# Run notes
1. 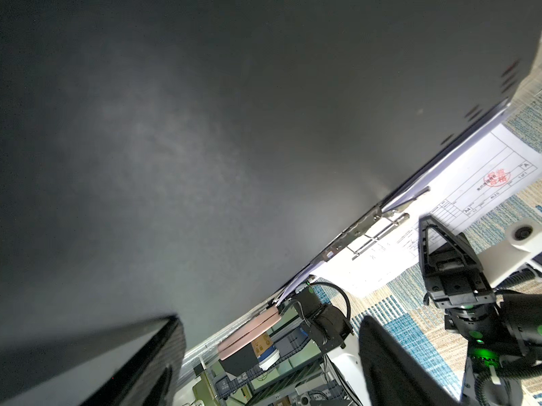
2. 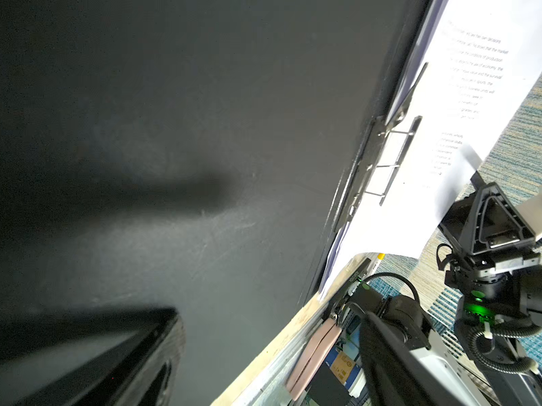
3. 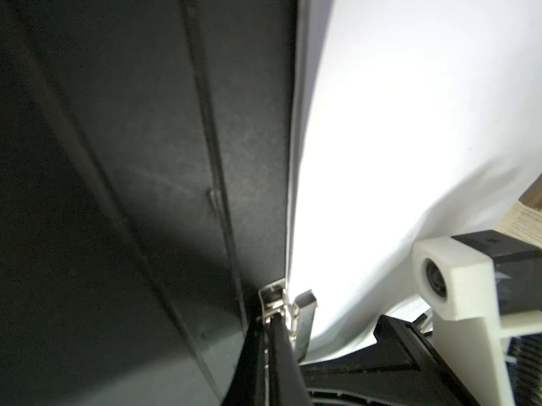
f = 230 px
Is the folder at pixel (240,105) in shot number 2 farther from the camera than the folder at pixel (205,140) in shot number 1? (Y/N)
Y
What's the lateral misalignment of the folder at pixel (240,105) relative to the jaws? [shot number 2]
left by 0.4 inches
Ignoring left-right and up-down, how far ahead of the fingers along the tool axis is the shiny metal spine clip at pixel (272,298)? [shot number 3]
about 0.2 inches
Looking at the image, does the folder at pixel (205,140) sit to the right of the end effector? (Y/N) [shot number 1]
N
